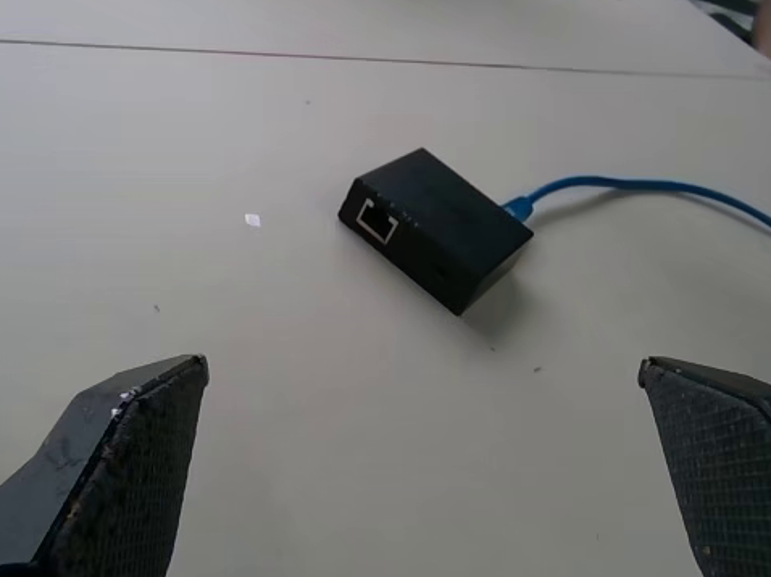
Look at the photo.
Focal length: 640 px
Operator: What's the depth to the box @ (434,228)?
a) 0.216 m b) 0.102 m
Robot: a
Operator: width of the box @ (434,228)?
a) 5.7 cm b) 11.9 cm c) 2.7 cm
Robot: a
